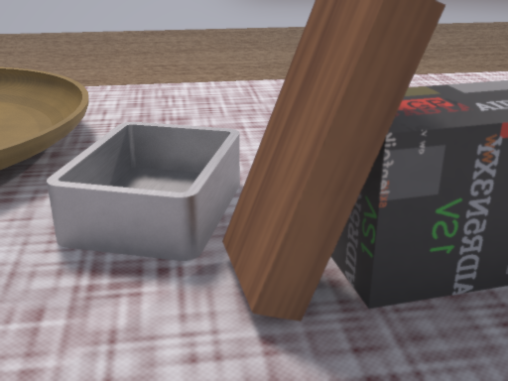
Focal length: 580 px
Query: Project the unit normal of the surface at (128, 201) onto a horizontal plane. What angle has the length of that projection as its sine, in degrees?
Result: 90
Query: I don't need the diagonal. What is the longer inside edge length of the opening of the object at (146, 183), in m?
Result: 0.079
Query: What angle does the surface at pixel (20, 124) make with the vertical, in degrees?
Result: 90
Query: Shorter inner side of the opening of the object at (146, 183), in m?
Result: 0.060
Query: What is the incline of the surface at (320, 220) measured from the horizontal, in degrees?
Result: 90
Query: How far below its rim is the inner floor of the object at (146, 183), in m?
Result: 0.026
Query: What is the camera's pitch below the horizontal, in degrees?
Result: 25
